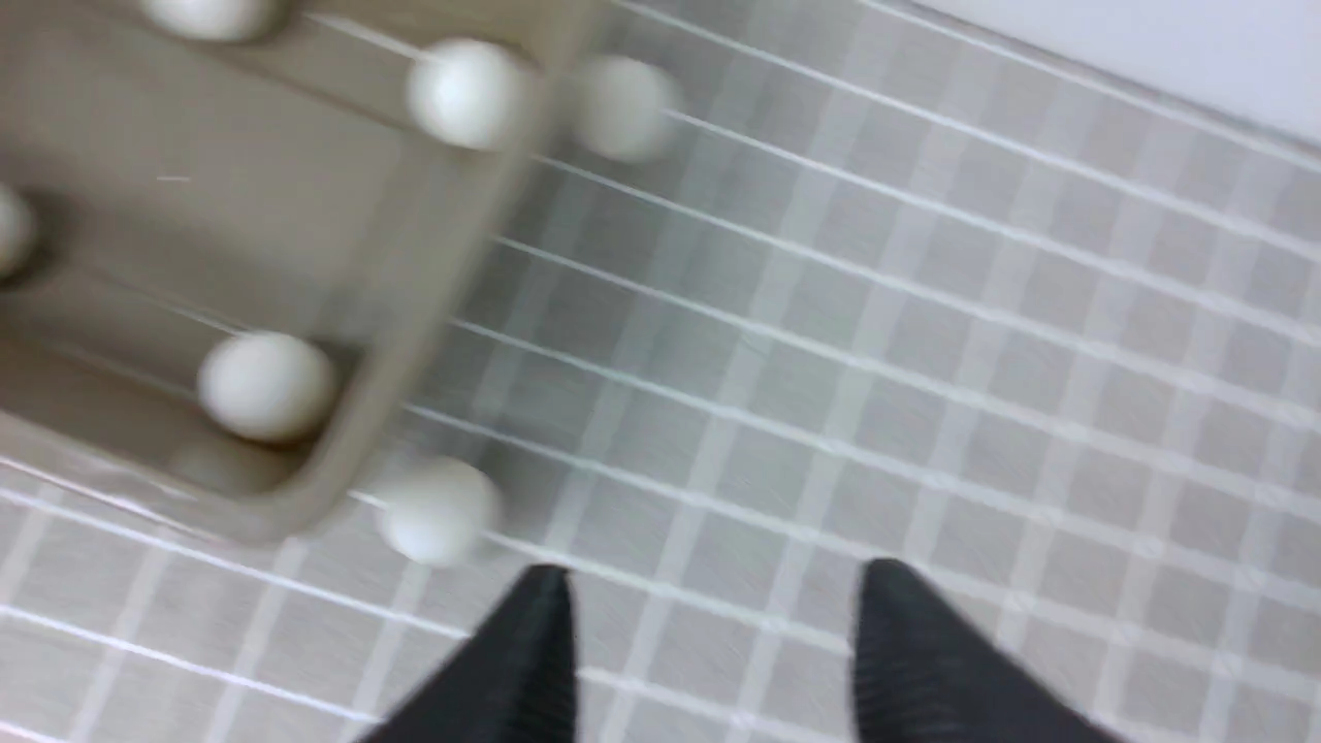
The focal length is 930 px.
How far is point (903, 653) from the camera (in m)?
0.093
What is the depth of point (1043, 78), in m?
0.425
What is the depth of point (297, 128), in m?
0.387
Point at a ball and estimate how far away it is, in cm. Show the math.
Pixel: (268, 385)
Endpoints: (267, 332), (267, 442)
Apparent size = 442 − 332 = 110 px
Actual size ≈ 4.1 cm
Distance from the camera = focal length × actual size ÷ apparent size = 930 × 4.1 ÷ 110 = 34.7 cm
